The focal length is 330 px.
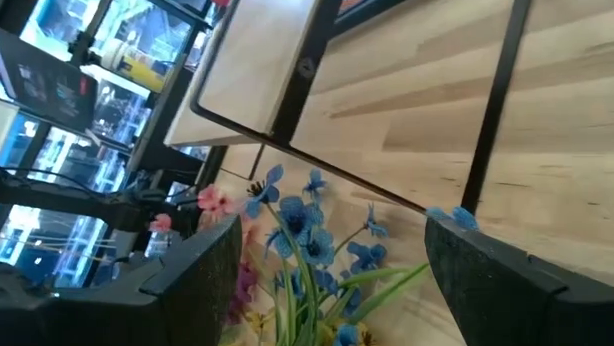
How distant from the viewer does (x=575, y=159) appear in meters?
0.174

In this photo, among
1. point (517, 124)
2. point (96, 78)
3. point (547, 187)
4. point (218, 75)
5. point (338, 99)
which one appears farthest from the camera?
point (96, 78)

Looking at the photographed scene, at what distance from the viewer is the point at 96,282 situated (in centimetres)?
309.7

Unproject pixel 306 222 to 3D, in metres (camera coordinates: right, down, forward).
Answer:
(0.000, 0.032, 0.211)

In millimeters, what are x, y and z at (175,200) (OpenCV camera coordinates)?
(-306, 64, 752)

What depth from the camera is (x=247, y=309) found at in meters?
0.401

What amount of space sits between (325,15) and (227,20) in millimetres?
48

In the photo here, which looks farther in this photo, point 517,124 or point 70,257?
point 70,257

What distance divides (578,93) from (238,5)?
0.194m

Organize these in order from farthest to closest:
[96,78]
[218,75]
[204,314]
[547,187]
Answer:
1. [96,78]
2. [547,187]
3. [218,75]
4. [204,314]

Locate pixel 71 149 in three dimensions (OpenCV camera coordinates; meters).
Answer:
(-2.277, -0.227, 3.097)

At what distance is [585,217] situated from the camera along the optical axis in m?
0.161

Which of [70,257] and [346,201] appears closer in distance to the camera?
[346,201]

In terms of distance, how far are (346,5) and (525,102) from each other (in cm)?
32.5

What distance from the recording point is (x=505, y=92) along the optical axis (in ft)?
0.729

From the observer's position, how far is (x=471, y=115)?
0.784 feet

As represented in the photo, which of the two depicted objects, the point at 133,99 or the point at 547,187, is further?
the point at 133,99

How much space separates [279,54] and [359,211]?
0.602 feet

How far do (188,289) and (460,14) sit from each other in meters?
0.319

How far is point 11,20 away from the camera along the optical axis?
2698mm

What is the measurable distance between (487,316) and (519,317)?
0.035ft

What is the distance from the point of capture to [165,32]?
3.128m

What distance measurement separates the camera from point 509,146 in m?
0.206
